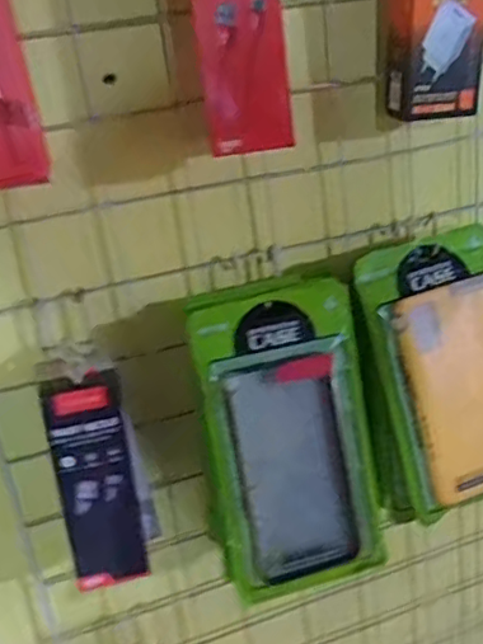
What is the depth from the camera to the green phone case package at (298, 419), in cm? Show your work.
Edge pixels: (263, 279), (307, 588)
Real size across the view ≈ 22.4 cm
Size in pixels = √((307 - 263)² + (588 - 279)²) = 312 px
Focal length ≈ 720 px
Distance = focal length × real size / size in pixels = 720 × 22.4 / 312 = 51.7 cm
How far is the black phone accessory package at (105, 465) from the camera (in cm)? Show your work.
Edge pixels: (82, 377), (125, 581)
Real size across the view ≈ 14.6 cm
Size in pixels = √((125 - 82)² + (581 - 377)²) = 208 px
Distance = focal length × real size / size in pixels = 720 × 14.6 / 208 = 50.5 cm
